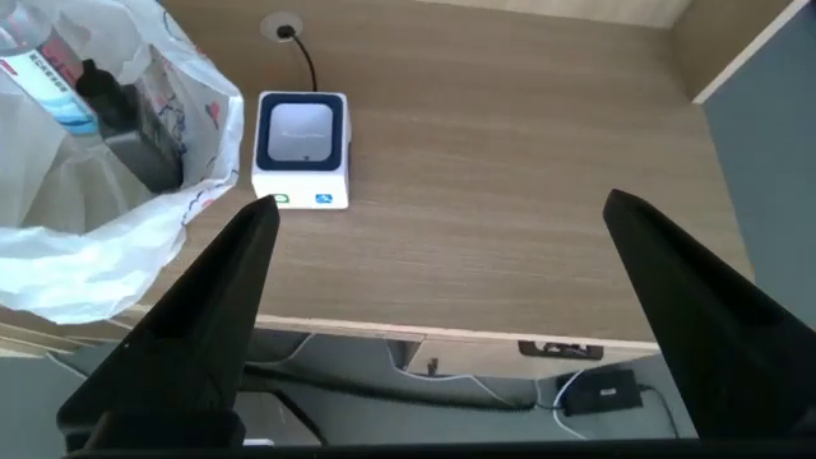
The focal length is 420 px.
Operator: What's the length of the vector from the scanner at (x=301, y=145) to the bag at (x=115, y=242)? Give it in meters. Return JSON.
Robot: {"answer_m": 0.190}
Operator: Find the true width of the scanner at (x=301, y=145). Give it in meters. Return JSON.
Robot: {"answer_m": 0.097}
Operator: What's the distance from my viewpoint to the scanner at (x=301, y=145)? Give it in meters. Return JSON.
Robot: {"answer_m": 0.433}
